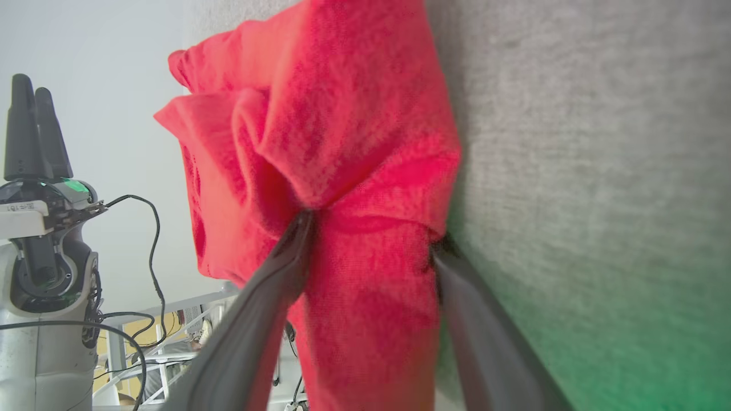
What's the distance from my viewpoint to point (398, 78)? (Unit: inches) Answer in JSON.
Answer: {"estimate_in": 3.0}
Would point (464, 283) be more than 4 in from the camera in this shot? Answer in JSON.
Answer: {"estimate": false}
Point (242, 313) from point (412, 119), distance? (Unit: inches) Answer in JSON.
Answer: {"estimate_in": 2.6}
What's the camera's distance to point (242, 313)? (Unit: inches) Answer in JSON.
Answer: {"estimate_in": 2.6}
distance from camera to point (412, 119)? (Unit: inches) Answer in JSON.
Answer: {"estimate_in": 3.1}
